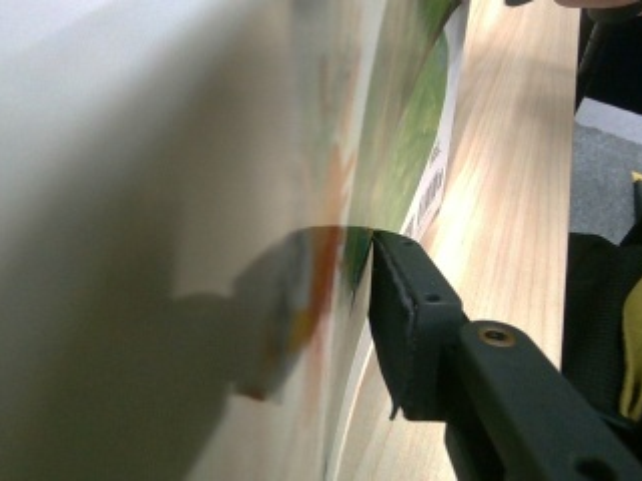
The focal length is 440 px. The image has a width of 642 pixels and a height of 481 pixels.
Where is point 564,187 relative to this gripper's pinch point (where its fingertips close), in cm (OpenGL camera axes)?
(12.8, 3.6, -12.8)

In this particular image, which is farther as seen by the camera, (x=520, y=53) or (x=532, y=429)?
(x=520, y=53)

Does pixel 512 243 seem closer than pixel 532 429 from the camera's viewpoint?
No

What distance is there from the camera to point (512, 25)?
0.349 meters

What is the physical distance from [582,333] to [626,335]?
2.3cm

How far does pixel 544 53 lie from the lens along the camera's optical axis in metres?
0.332

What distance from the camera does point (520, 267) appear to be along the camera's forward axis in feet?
0.661

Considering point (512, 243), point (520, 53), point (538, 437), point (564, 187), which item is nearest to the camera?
point (538, 437)

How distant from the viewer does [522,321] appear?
184 millimetres

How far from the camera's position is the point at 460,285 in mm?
188

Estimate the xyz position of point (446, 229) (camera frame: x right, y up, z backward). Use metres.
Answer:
(0.058, 0.005, -0.207)

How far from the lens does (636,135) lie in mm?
1604

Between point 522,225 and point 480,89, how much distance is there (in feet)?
0.368

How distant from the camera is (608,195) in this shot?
1.404 meters

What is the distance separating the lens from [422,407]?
69mm

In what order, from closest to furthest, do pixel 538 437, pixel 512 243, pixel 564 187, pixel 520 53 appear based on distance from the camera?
1. pixel 538 437
2. pixel 512 243
3. pixel 564 187
4. pixel 520 53

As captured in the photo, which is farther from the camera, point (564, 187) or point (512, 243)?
point (564, 187)

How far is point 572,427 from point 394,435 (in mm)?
109

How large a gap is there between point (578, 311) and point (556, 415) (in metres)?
0.260

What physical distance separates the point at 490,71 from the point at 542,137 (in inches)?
2.60

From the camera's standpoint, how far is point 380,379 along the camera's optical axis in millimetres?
156

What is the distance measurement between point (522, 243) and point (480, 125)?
86 mm

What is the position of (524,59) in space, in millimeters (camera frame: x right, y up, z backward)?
(145, 130, -320)

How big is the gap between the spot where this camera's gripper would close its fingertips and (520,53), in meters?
0.292

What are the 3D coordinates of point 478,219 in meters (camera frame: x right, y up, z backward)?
(0.075, 0.010, -0.215)

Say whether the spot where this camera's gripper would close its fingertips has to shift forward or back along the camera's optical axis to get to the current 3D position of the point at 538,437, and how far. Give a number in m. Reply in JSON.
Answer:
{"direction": "back", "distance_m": 0.068}
